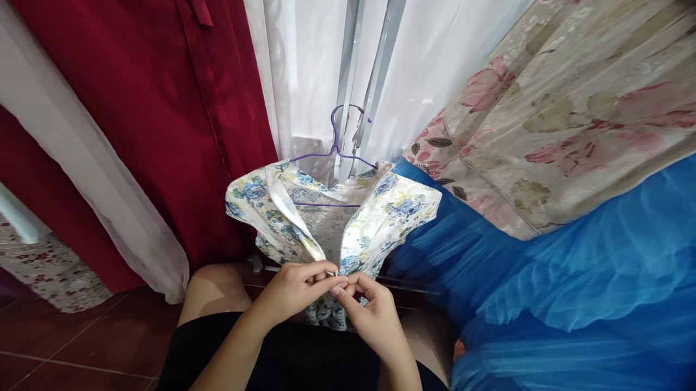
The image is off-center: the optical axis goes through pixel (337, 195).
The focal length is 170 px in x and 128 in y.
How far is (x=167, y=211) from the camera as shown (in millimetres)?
364

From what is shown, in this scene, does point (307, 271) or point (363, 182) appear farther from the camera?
point (363, 182)

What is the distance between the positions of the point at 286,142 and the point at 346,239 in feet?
1.514

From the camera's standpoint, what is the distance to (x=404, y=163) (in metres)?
0.496

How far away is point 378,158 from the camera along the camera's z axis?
0.591m

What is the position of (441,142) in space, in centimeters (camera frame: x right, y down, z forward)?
(25.5, -17.2, 42.6)

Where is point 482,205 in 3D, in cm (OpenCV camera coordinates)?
(26.2, 2.5, 31.5)

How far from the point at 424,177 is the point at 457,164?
0.351 ft

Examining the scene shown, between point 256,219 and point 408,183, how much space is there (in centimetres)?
29.7

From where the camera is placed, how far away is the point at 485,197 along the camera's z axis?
0.314 meters

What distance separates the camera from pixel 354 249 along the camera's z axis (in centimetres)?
27.0

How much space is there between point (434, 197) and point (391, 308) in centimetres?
23.9

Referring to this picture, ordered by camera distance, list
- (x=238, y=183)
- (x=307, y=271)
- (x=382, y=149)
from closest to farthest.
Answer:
(x=307, y=271)
(x=238, y=183)
(x=382, y=149)

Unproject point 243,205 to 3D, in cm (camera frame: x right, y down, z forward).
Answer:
(-17.7, 2.5, 32.7)

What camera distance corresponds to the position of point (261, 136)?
0.481 meters

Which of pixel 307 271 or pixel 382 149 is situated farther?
pixel 382 149

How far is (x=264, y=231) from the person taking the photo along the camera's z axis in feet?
1.122

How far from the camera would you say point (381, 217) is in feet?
0.937

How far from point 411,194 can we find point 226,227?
57.0 centimetres

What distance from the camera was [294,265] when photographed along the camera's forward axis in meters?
0.244

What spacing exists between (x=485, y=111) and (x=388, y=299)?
50.6 centimetres

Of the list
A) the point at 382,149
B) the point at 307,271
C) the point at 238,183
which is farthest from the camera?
the point at 382,149
